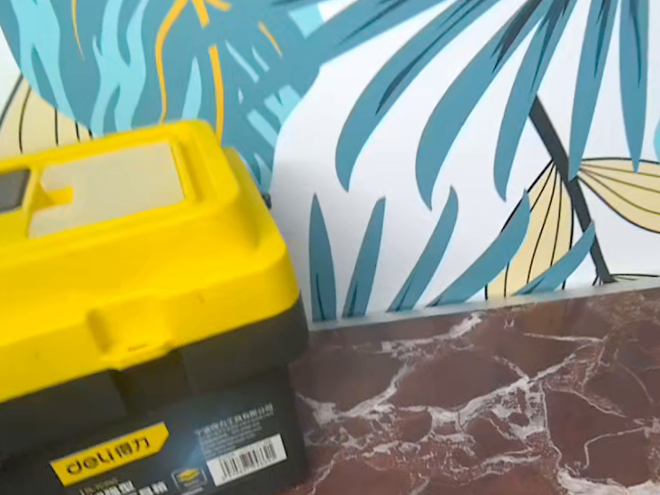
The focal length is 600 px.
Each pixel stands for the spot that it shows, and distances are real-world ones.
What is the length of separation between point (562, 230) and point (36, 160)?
0.389 metres

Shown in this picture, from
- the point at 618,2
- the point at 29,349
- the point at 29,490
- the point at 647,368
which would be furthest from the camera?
the point at 618,2

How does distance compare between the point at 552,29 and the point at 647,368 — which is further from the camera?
the point at 552,29

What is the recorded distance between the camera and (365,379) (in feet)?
1.454

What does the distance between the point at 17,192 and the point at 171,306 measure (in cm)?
12.0

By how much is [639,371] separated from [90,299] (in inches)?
13.76

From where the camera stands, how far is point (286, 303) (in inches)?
11.53

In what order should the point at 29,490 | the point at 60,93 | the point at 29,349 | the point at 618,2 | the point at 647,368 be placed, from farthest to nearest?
the point at 60,93 > the point at 618,2 > the point at 647,368 > the point at 29,490 > the point at 29,349

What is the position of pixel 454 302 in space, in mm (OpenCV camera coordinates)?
(116, 47, 537)

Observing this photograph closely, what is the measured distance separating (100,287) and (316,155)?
0.244 m

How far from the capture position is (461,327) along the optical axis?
476 mm

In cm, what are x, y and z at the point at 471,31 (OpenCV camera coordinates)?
(10.6, -14.4, 44.6)

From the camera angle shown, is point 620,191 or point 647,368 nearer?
point 647,368

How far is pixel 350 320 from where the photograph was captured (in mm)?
540

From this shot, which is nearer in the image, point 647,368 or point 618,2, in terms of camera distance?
point 647,368

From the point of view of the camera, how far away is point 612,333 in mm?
436

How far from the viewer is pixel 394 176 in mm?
493

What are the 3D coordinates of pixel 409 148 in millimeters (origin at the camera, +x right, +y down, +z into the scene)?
(66, -71, 483)

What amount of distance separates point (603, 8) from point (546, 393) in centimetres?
26.4

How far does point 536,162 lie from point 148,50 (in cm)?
29.9

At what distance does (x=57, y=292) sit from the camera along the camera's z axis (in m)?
0.275

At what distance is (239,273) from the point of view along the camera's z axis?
28.1 centimetres

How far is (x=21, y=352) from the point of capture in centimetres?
26.7
